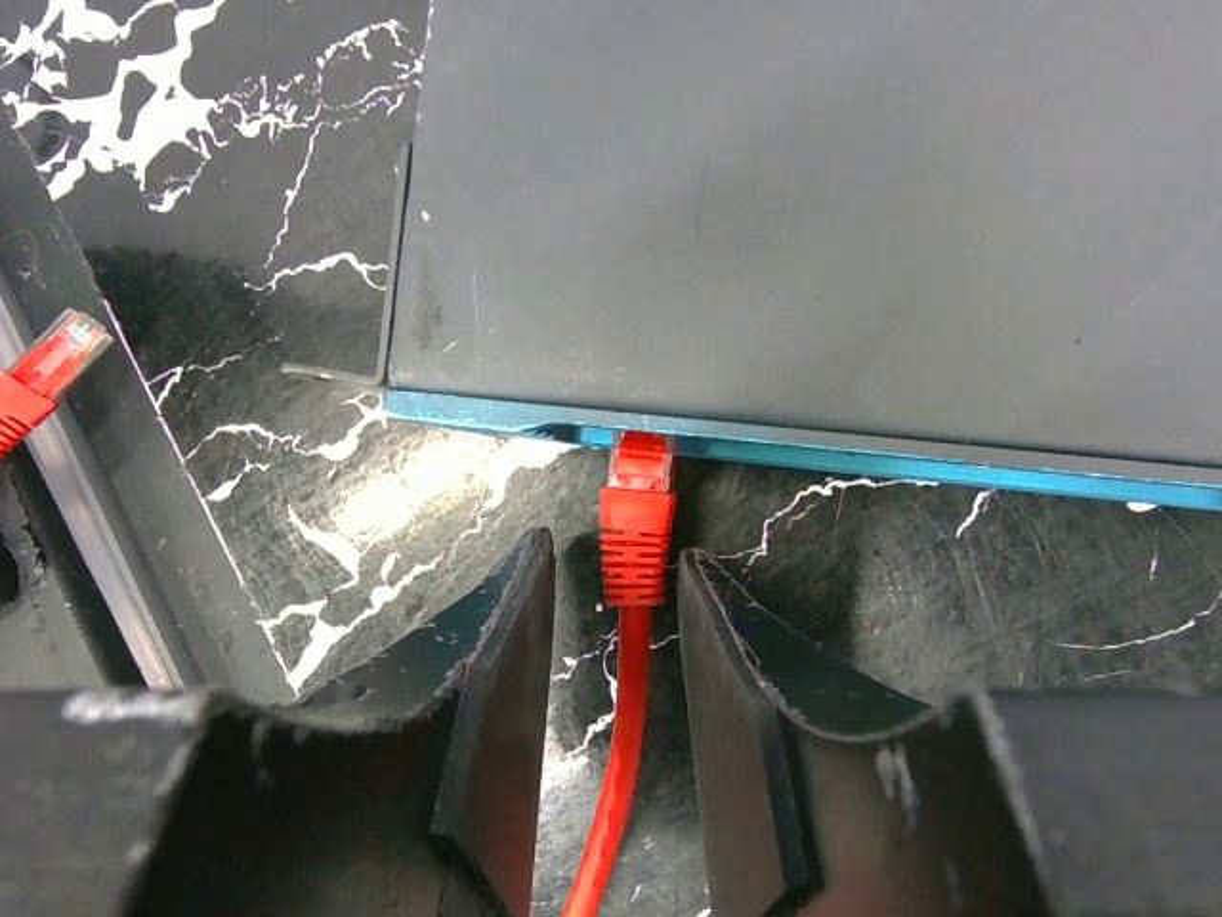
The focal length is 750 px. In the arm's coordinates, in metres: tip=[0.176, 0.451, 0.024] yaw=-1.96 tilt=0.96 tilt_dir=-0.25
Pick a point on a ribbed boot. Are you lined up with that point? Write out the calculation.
Ribbed boot: pixel (638, 518)
Where the gripper would land if lowered vertically: (609, 564)
Offset right in the image ≈ 0.007 m
Offset up in the image ≈ 0.008 m
Image right, in the arm's axes = (cos(yaw), sin(yaw)) = (cos(-1.96), sin(-1.96)) = (-0.379, -0.925)
Image up, in the arm's axes = (-sin(yaw), cos(yaw)) = (0.925, -0.379)
Move = offset right * image right + offset up * image up = 0.007 * (-0.379, -0.925) + 0.008 * (0.925, -0.379) = (0.005, -0.010) m
New position = tip + move = (0.176, 0.451) + (0.005, -0.010) = (0.181, 0.441) m
Length of the move = sqrt(0.005^2 + (-0.010)^2) = 0.011 m
Lined up (within 0.02 m)? 0.011 < 0.02, so yes
